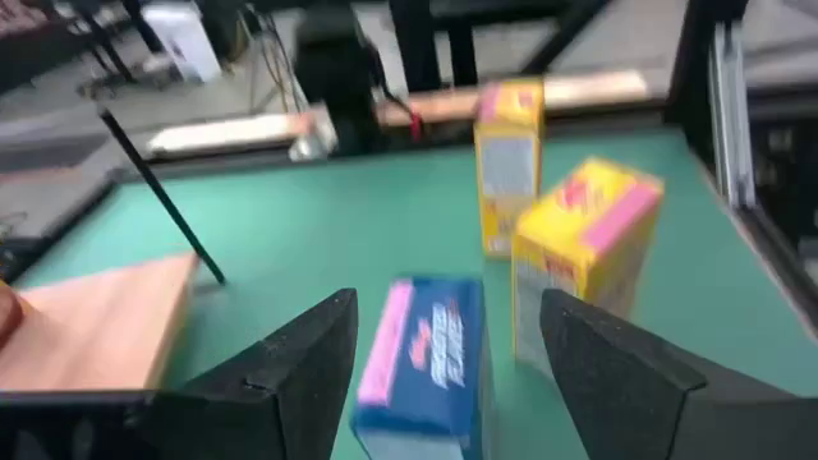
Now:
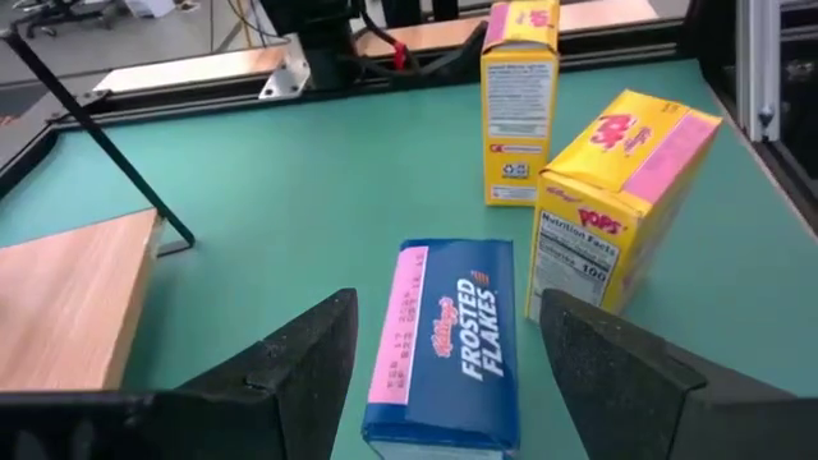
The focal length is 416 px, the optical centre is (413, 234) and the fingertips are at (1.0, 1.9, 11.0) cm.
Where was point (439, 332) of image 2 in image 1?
[416, 350]
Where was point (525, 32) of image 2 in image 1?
[512, 113]
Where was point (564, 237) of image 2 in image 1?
[534, 280]
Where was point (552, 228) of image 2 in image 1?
[525, 273]
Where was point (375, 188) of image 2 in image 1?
[386, 238]
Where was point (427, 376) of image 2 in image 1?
[404, 382]
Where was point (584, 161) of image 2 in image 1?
[548, 218]
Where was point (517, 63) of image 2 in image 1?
[505, 137]
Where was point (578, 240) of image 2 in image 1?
[545, 283]
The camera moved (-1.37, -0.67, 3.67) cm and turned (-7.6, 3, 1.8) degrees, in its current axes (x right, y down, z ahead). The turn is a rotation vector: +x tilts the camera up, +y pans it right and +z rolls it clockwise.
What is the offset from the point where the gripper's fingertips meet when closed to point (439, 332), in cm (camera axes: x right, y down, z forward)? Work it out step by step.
Same point in image 1: (416, 350)
Lens distortion: small
Corrected for the turn = (416, 350) rotated by (7.6, -3, -1.8) degrees = (397, 293)
Shift in x = 397 - 439 = -42 px
Pixels from centre = 397 - 413 = -16 px
Depth = (focal length · move right - pixels from centre · move ahead) / shift = (416 · (-1.37) - (-16) · 3.67) / (-42) = (-569.92 - (-58.72)) / (-42) = -511.2 / (-42) = 12.2 cm
Right of the camera = (x - centre x) · depth / focal length = (439 - 413) · 12.2 / 416 = 0.8 cm
Down from the camera = (y - centre y) · depth / focal length = (332 - 234) · 12.2 / 416 = 2.9 cm
Offset = (right, down, depth) - fingertips = (0.8, 2.9, 12.2) - (1.0, 1.9, 11.0) = (-0.2, 1.0, 1.2) cm
Is that point where the fingertips would close? maybe
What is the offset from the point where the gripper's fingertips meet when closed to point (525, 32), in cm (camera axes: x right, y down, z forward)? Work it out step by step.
Same point in image 1: (512, 113)
Lens distortion: small
Corrected for the turn = (512, 113) rotated by (7.6, -3, -1.8) degrees = (489, 49)
Shift in x = 489 - 525 = -36 px
Pixels from centre = 489 - 413 = 76 px
Depth = (focal length · move right - pixels from centre · move ahead) / shift = (416 · (-1.37) - 76 · 3.67) / (-36) = (-569.92 - 278.92) / (-36) = -848.84 / (-36) = 23.6 cm
Right of the camera ≈ 6.5 cm
Down from the camera ≈ -11.6 cm
Offset = (right, down, depth) - fingertips = (6.5, -11.6, 23.6) - (1.0, 1.9, 11.0) = (5.5, -13.5, 12.6) cm
Is that point where the fingertips would close? no
